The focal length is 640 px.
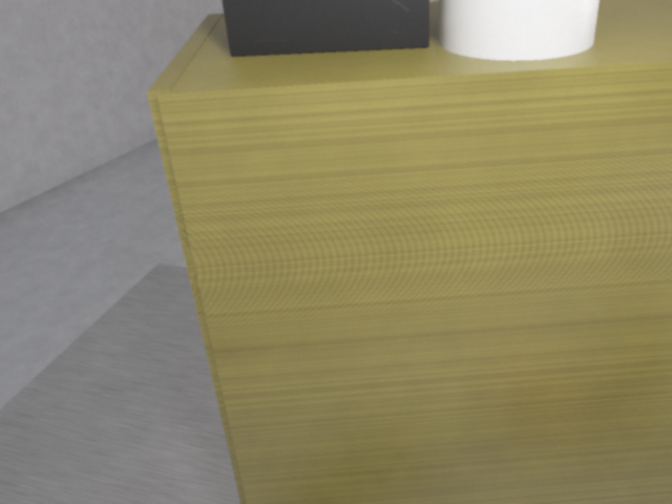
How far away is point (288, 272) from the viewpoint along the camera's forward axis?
0.32 m

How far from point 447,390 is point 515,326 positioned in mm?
56

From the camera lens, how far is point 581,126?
0.28 meters

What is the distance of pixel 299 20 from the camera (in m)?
0.31

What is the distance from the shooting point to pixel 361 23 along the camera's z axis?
31.0 cm

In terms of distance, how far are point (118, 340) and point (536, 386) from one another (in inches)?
22.09

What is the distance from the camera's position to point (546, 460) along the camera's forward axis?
15.58 inches

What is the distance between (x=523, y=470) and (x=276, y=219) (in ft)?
0.77

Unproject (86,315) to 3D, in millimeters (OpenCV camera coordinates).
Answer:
(-791, 202, 2071)

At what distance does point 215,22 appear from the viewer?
400mm

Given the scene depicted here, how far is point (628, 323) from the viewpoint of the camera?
0.34 meters

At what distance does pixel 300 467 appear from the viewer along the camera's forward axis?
1.288ft

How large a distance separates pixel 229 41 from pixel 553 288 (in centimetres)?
20.7

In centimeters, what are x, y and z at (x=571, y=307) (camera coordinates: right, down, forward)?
(12.6, 2.9, 33.5)

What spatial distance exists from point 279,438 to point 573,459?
185mm

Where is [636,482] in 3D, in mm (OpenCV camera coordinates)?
(197, 151, 409)

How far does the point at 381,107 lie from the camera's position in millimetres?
278
